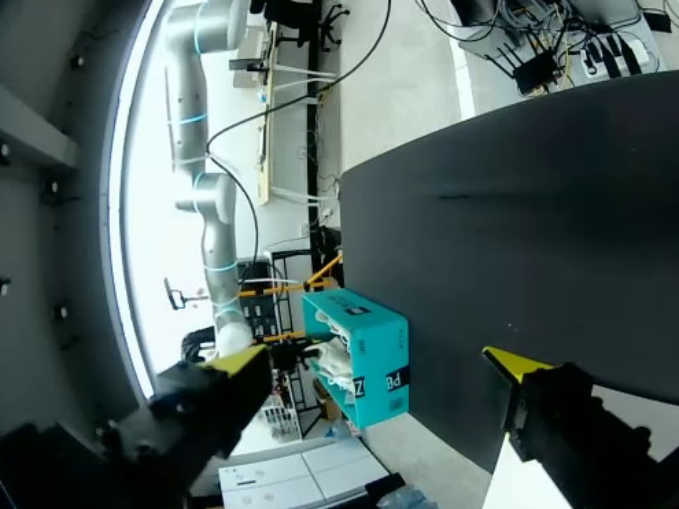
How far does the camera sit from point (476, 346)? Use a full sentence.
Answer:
The z-distance from the camera to point (476, 346) is 46.8 cm.
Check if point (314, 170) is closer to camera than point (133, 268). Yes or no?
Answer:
No.
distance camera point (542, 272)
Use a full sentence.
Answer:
The camera depth at point (542, 272) is 33.6 cm.
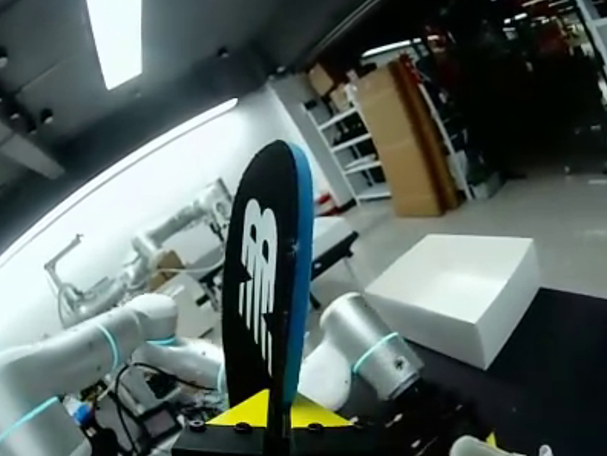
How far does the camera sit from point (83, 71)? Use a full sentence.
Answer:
The z-distance from the camera to point (83, 71) is 266.3 cm.
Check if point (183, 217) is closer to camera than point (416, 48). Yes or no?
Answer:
Yes.
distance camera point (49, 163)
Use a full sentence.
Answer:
The camera depth at point (49, 163) is 327.0 cm.
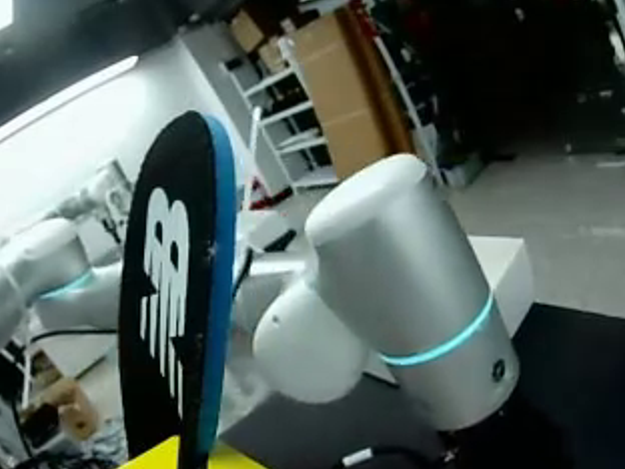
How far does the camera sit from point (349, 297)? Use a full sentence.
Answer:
The z-distance from the camera to point (349, 297) is 27.4 cm.
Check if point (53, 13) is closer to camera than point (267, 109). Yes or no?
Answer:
Yes.
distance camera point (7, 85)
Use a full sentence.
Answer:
The camera depth at point (7, 85) is 358.4 cm.
